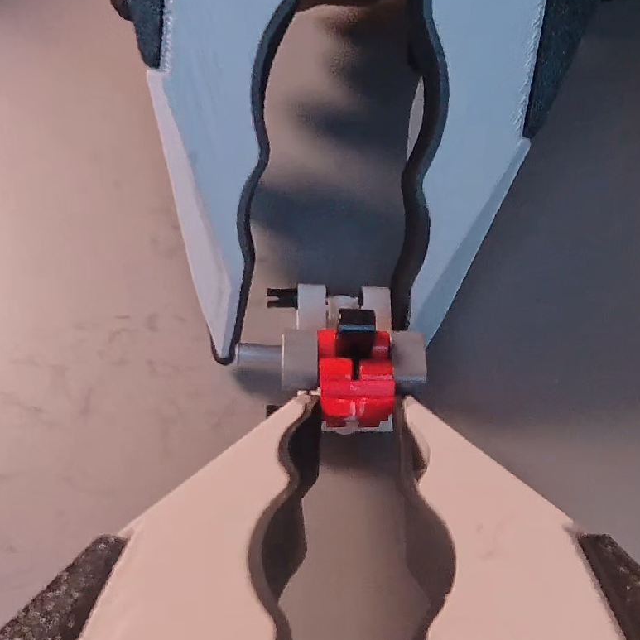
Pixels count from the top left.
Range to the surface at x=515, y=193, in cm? Approx. 22.5 cm
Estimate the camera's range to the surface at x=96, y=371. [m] Approx. 0.178 m
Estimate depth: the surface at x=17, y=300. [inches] Approx. 7.4 in
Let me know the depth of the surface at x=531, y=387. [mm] Approx. 185 mm
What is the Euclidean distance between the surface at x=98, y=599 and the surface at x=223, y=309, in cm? Approx. 9.2 cm
